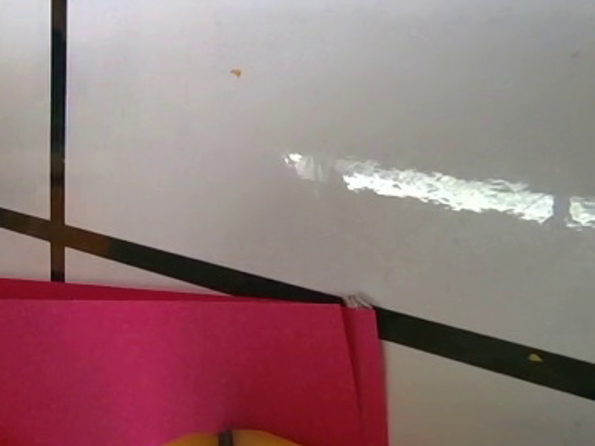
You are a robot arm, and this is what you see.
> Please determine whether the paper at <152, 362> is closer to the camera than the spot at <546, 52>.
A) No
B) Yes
A)
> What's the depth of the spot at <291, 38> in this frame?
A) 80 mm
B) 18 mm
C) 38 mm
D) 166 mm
A)
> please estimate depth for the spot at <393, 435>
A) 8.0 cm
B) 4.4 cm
A)
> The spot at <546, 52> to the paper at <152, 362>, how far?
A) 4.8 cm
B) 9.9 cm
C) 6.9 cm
C)
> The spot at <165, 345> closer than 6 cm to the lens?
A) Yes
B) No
B)
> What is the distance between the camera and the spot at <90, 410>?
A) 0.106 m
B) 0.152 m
A)
